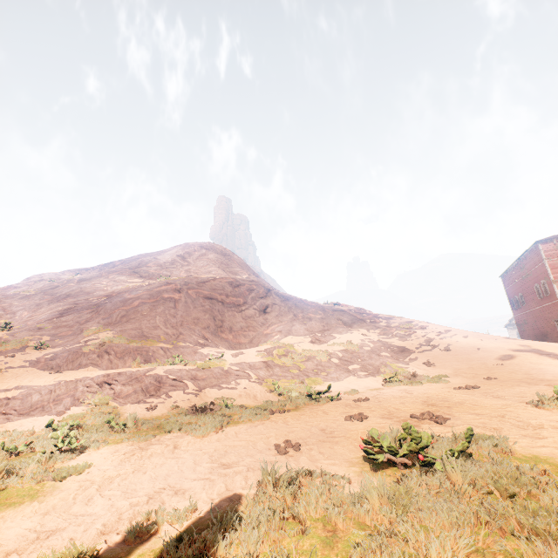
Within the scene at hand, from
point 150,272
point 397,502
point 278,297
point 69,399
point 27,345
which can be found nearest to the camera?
point 397,502

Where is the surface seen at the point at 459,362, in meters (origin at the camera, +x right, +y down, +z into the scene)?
(10.27, 4.75, 15.92)

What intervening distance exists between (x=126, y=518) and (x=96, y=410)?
829 centimetres

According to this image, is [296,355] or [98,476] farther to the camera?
[296,355]

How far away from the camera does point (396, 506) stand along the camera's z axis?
2.71 metres

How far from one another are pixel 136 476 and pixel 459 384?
12.2 metres

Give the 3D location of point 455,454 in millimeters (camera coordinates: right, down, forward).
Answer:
(2247, 2236, 3551)

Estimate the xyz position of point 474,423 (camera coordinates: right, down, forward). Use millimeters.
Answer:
(3990, 2942, 5688)

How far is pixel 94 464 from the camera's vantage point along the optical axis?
17.0 ft

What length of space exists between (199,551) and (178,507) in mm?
1035

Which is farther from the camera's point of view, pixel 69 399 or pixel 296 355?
pixel 296 355

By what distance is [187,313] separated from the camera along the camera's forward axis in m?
21.0

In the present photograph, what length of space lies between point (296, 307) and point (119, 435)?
1971 cm

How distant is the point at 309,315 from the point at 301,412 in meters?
16.4

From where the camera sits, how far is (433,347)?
1889cm

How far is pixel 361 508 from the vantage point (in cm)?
279

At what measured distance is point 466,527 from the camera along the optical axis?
7.21 ft

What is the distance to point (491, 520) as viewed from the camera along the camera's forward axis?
229 cm

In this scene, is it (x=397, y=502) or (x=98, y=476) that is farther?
(x=98, y=476)

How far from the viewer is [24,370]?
42.1ft

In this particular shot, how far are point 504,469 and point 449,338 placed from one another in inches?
772

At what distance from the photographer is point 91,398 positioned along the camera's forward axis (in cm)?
1061

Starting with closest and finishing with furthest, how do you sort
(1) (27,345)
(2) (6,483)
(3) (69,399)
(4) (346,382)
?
(2) (6,483)
(3) (69,399)
(4) (346,382)
(1) (27,345)
